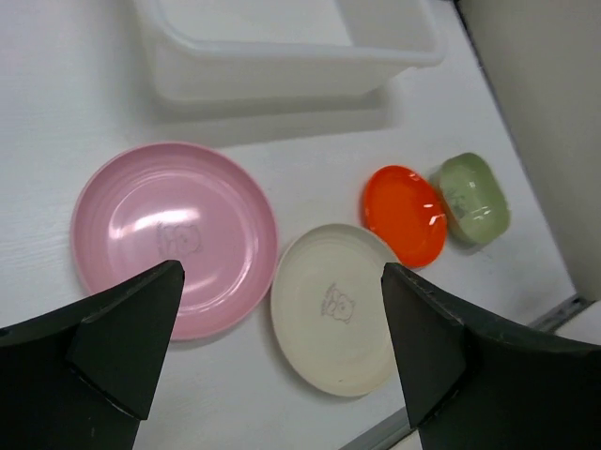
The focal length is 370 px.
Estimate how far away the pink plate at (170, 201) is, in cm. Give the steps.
Real size ~ 19.9 cm
Edge pixels: (87, 184), (268, 288)
Apparent size = sqrt((268 - 87)**2 + (288 - 184)**2) = 209 px
Depth = focal length * real size / apparent size = 370 * 19.9 / 209 = 35.2 cm
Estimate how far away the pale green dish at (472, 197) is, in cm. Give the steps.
Real size ~ 14.8 cm
Edge pixels: (457, 156), (488, 243)
Apparent size = sqrt((488 - 457)**2 + (243 - 156)**2) = 92 px
Depth = focal length * real size / apparent size = 370 * 14.8 / 92 = 59.5 cm
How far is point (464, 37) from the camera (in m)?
0.755
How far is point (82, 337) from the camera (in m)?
0.081
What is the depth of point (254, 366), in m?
0.379
